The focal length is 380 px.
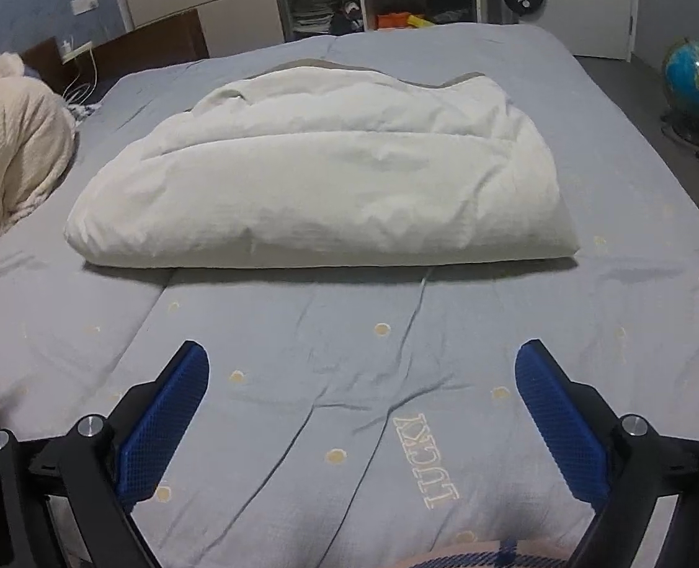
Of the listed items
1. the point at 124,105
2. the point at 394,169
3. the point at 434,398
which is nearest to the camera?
the point at 434,398

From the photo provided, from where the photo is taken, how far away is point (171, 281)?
0.341 metres

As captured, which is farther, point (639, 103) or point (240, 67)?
point (639, 103)

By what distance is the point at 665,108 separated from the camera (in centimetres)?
113.5

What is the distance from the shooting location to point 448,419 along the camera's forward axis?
0.221m

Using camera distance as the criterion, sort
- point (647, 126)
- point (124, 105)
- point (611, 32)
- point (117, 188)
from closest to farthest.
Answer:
point (117, 188) < point (124, 105) < point (647, 126) < point (611, 32)

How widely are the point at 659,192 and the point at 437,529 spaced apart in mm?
408

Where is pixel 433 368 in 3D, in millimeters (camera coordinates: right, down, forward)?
(55, 57, 246)

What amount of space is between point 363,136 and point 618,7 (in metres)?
2.126

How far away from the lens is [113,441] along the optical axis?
67mm

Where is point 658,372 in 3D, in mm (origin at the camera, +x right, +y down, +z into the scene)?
(216, 71, 200)

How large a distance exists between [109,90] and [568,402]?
1605 mm

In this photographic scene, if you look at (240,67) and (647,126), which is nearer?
(240,67)

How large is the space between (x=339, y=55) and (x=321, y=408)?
2.700ft

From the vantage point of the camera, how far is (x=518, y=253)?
277 mm

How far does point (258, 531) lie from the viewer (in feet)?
0.612

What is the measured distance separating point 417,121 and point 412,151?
39 millimetres

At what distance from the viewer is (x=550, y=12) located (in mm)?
1388

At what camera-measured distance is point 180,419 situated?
0.301 feet

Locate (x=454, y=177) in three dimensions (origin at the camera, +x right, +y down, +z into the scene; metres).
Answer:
(0.082, -0.082, 0.280)

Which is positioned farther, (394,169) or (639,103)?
(639,103)

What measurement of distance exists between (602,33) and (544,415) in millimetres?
2287

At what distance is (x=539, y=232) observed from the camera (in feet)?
0.867
